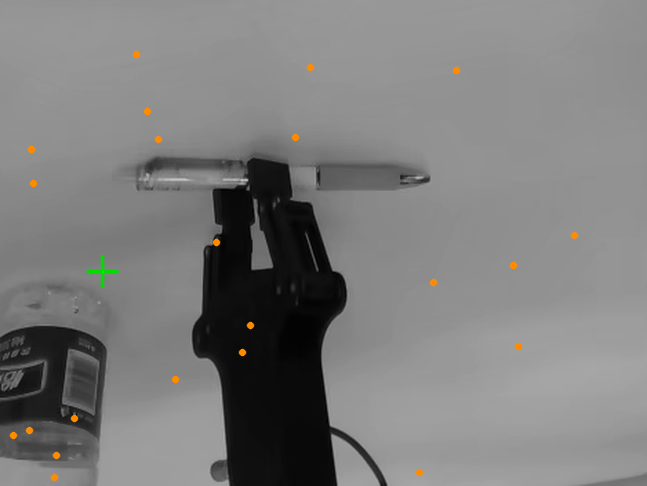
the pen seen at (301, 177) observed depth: 39.3 cm
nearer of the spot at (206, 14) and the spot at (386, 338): the spot at (206, 14)
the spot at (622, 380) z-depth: 61.2 cm
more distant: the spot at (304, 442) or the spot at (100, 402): the spot at (100, 402)
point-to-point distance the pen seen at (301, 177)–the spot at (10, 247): 15.7 cm
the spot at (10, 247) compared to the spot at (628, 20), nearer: the spot at (628, 20)
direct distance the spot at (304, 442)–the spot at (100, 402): 16.3 cm
